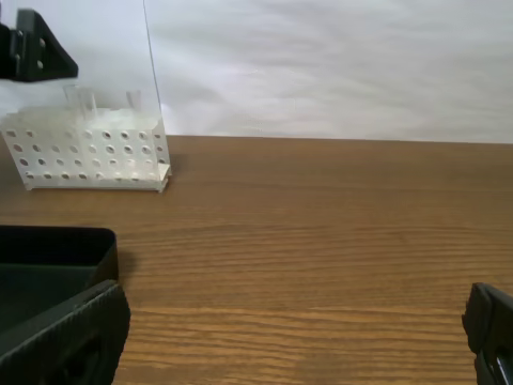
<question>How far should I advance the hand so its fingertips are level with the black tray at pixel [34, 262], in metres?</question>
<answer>Along the tool axis, the black tray at pixel [34, 262] sits beyond the tool tip by 0.157 metres.</answer>
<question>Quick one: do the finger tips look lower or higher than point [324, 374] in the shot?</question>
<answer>The finger tips are higher in the shot.</answer>
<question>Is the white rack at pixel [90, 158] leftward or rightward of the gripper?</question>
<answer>The white rack at pixel [90, 158] lies to the gripper's left.</answer>
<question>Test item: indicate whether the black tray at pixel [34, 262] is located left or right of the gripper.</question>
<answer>Relative to my fingers, the black tray at pixel [34, 262] is on my left.</answer>
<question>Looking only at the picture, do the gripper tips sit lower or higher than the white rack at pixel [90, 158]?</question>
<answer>The gripper tips are lower in the picture.</answer>
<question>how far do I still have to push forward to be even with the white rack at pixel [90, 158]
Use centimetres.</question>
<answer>The approach depth from the fingertips to the white rack at pixel [90, 158] is about 30.8 centimetres.</answer>
